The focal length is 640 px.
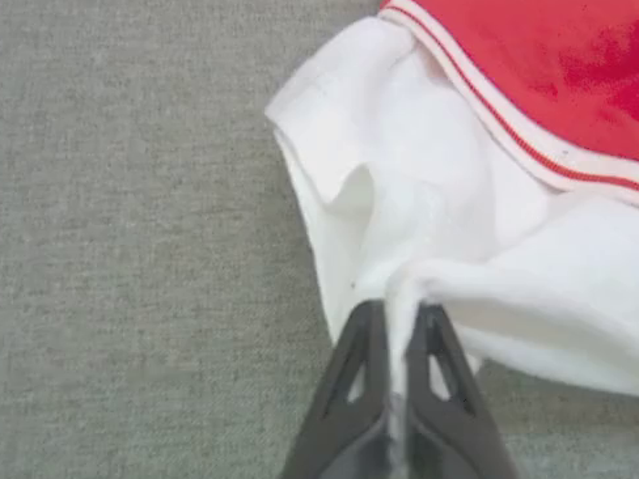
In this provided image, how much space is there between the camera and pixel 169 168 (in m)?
0.18

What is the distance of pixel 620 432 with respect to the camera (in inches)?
5.65

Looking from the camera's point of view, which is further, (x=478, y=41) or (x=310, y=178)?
(x=478, y=41)

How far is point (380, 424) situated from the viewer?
78 mm

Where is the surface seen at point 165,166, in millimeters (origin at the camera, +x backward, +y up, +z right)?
(-179, 20, -42)

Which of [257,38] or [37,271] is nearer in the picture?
[37,271]

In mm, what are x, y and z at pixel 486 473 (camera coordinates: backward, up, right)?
(-68, -26, 18)

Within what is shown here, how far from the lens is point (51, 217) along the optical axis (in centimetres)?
17.0

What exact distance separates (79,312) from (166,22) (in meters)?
0.10

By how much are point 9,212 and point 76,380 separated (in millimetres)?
51

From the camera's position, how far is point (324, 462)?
0.238ft

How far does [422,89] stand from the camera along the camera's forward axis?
0.574 ft

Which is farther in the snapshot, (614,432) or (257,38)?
(257,38)

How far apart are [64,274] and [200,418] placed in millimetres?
51

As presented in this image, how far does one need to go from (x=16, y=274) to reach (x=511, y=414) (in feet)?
0.41

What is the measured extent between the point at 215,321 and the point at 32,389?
4.3 cm

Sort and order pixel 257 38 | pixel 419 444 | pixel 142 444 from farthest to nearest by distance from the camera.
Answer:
1. pixel 257 38
2. pixel 142 444
3. pixel 419 444

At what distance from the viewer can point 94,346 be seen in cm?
15.3

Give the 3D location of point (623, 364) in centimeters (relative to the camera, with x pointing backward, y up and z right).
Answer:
(-12.5, -2.6, 6.3)

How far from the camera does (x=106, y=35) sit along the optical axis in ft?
0.68

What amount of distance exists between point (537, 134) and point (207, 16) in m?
0.11

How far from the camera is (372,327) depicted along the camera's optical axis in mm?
94

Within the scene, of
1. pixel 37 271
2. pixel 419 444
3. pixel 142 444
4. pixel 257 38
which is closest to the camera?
pixel 419 444
